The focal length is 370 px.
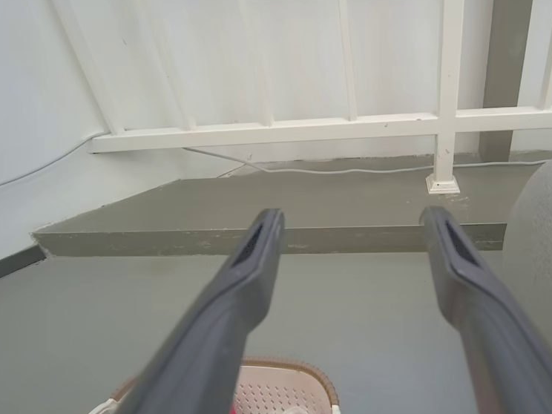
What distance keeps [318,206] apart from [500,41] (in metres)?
0.597

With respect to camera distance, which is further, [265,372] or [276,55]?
[276,55]

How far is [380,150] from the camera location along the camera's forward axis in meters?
1.015

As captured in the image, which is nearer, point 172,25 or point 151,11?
point 151,11

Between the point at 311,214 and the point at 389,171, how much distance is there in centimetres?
26.6

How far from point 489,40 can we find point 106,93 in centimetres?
95.9

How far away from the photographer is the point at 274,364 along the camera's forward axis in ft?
1.579

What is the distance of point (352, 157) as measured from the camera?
103.5 centimetres

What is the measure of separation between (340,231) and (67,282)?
2.108ft

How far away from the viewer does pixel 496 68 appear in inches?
31.80

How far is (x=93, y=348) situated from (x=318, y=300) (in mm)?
426

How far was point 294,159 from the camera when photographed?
1.088 m

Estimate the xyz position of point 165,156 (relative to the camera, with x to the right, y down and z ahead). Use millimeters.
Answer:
(-303, -144, 1076)

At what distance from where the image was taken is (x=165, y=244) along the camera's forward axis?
0.916 metres

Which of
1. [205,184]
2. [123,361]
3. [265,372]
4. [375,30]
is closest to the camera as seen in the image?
[265,372]

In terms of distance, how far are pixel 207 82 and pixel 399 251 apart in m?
0.702

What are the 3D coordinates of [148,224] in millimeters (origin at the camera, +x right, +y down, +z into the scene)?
(-299, 40, 933)

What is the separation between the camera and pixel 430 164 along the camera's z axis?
0.920 meters

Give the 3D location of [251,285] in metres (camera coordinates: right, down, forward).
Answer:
(-0.005, 0.018, 0.085)

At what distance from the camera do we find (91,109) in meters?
0.937

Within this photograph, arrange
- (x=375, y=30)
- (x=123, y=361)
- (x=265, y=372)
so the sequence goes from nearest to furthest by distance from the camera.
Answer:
(x=265, y=372) < (x=123, y=361) < (x=375, y=30)

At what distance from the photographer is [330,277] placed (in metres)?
0.751

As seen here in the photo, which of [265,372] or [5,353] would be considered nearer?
[265,372]
